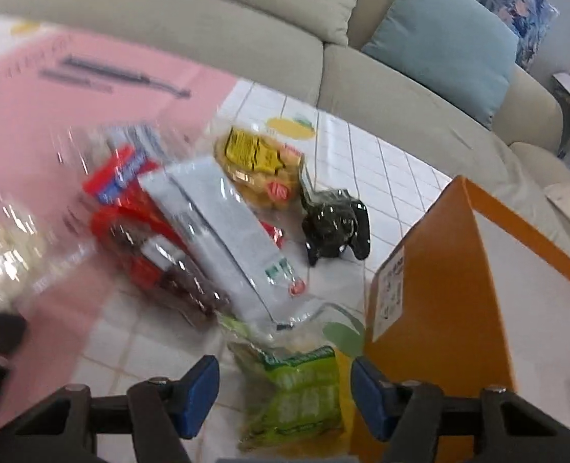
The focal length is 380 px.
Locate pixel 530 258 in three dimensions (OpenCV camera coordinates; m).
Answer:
(0.190, 0.016, 0.253)

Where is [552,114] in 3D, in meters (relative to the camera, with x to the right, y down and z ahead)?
(1.013, -0.480, 1.157)

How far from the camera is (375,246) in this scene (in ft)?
1.121

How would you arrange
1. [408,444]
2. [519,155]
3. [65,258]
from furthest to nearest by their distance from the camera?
[519,155], [65,258], [408,444]

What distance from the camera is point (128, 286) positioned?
210 mm

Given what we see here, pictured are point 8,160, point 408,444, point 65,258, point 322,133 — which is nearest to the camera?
point 408,444

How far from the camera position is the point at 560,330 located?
280 millimetres

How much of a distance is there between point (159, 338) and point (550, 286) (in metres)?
0.297

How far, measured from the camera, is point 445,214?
227mm

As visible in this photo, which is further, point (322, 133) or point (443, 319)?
point (322, 133)

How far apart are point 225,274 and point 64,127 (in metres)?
0.209

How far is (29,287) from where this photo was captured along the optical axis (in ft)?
0.443

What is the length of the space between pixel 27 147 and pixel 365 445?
32.0 cm

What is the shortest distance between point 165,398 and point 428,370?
0.410 ft

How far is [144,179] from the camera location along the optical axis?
0.763 ft

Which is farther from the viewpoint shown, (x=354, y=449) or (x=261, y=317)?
(x=261, y=317)

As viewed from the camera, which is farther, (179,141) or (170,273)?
(179,141)

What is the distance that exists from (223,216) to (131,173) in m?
0.072

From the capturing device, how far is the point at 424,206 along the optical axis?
1.489 ft

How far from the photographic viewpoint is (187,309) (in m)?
0.199

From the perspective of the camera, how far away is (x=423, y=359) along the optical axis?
16.9cm

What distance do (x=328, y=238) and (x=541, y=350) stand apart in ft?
0.791

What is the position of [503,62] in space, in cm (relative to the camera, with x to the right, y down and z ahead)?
(68.2, -55.6, 98.7)
